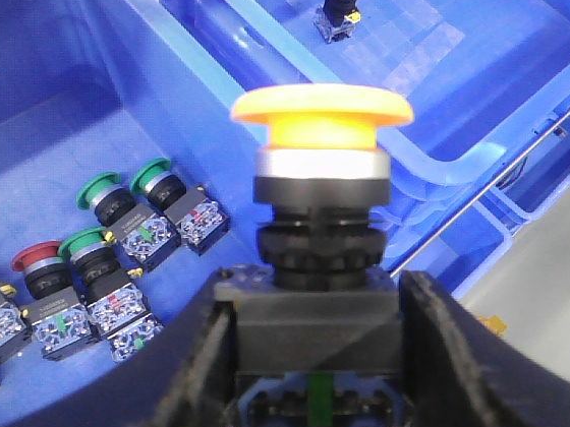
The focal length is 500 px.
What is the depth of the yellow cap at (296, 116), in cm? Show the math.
Real size ≈ 3.2 cm
Opposite edges: (231, 116), (412, 116)
Apparent size = 412 − 231 = 181 px
Distance from the camera = focal length × real size / apparent size = 500 × 3.2 / 181 = 8.8 cm
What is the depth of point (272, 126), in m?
0.089
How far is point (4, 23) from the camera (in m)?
0.359
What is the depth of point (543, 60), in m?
0.558
